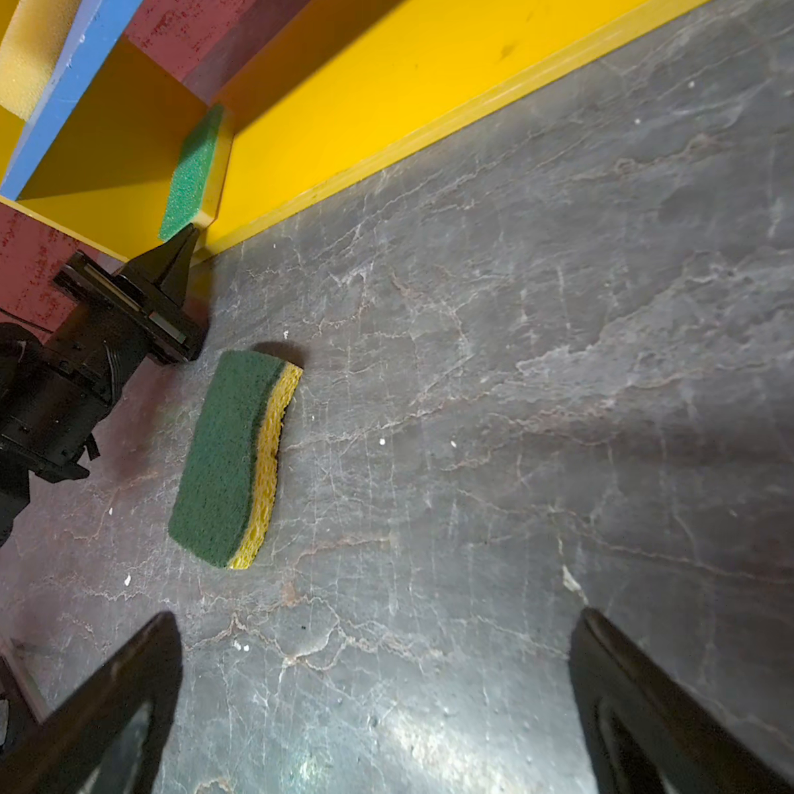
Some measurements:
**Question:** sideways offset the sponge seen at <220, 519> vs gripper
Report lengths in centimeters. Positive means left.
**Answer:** +8.1

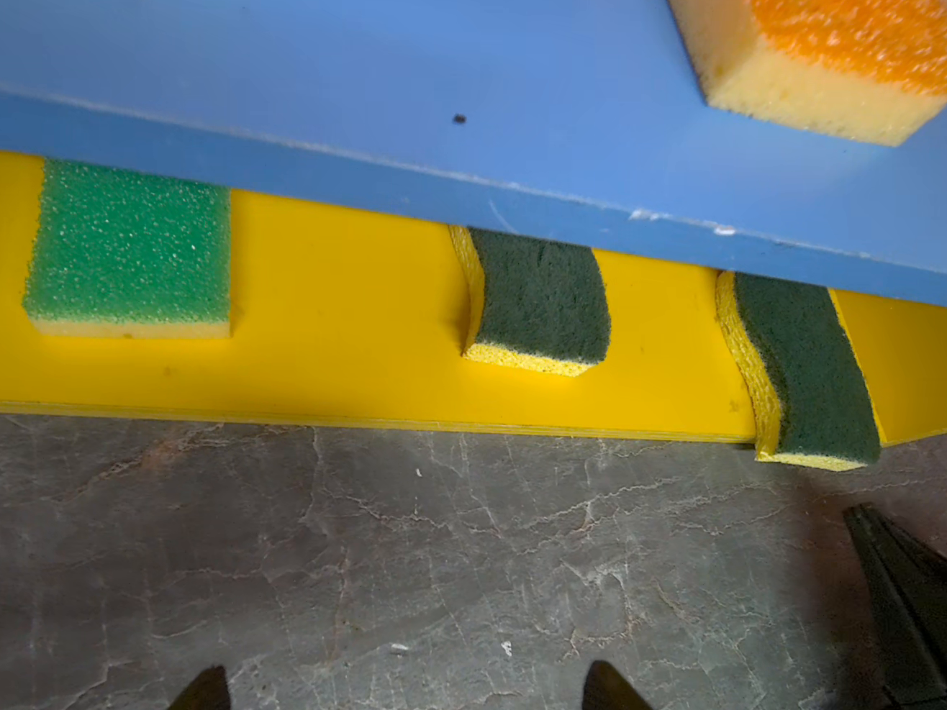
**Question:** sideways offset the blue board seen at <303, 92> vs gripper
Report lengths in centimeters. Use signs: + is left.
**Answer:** +1.8

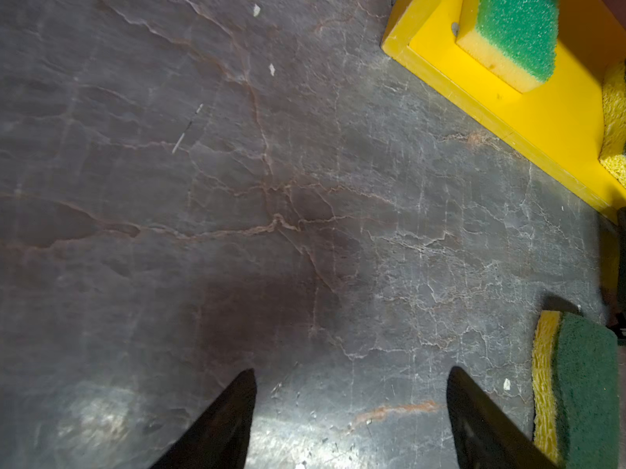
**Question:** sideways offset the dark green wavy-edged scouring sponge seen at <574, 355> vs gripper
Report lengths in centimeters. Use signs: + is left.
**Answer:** -15.3

